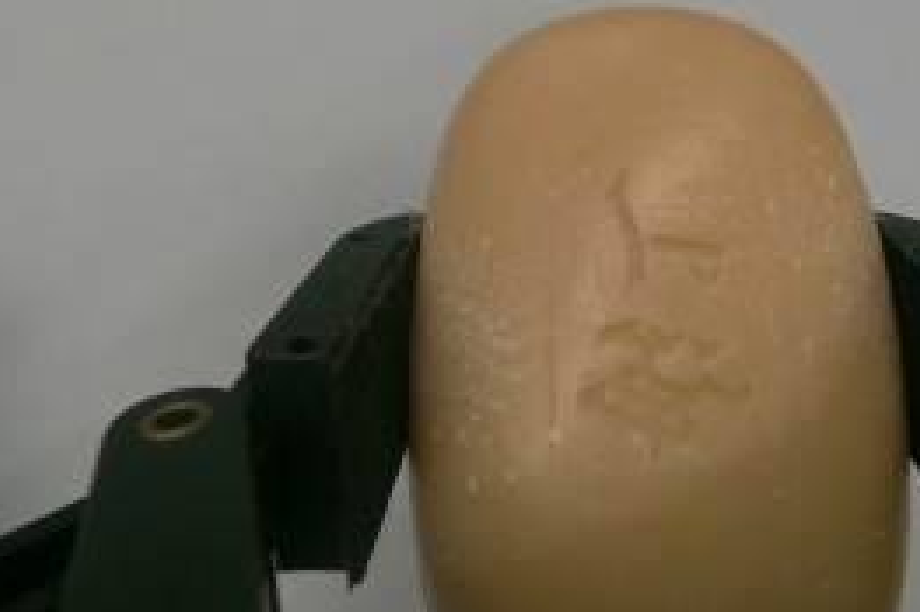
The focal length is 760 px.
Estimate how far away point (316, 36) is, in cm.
21.0
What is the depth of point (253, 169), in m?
0.189
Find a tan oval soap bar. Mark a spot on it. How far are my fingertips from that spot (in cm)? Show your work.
Where the fingertips would meet: pixel (632, 267), depth ≈ 11.2 cm
Tan oval soap bar: pixel (659, 417), depth ≈ 7.1 cm
Ahead = object depth - fingertip depth = 7.1 - 11.2 = -4.1 cm
Right of the fingertips ≈ -0.1 cm
Down from the fingertips ≈ 1.2 cm
Total distance = √(ahead² + right² + down²) = √((-4.1)² + (-0.1)² + 1.2²) = 4.3 cm
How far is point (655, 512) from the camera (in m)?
0.068
